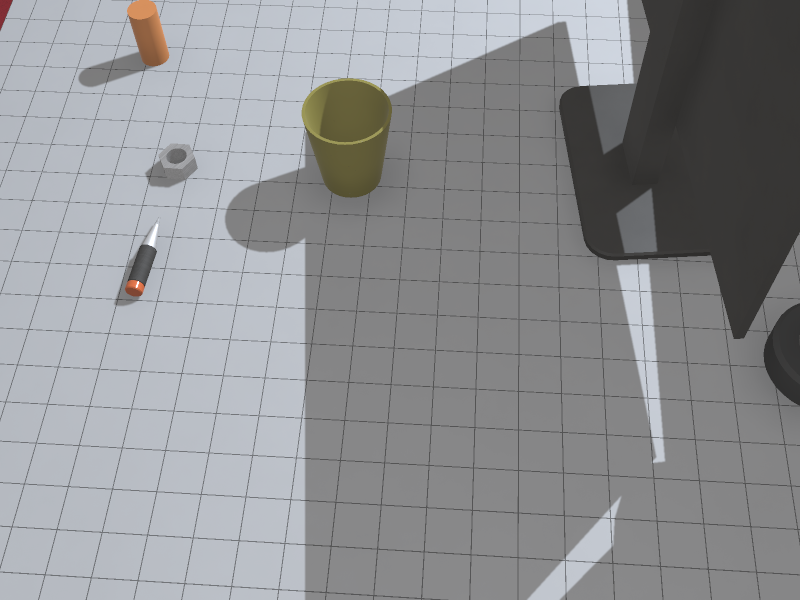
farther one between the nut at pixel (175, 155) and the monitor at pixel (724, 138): the nut
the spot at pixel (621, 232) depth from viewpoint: 94.6 centimetres
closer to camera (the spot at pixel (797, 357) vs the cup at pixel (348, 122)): the spot at pixel (797, 357)
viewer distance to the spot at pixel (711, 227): 83.0 centimetres
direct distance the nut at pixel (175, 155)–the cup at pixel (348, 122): 17.9 centimetres
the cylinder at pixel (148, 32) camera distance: 105.1 centimetres
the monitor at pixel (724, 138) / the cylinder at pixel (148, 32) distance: 59.9 centimetres
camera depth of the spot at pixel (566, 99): 104.1 centimetres
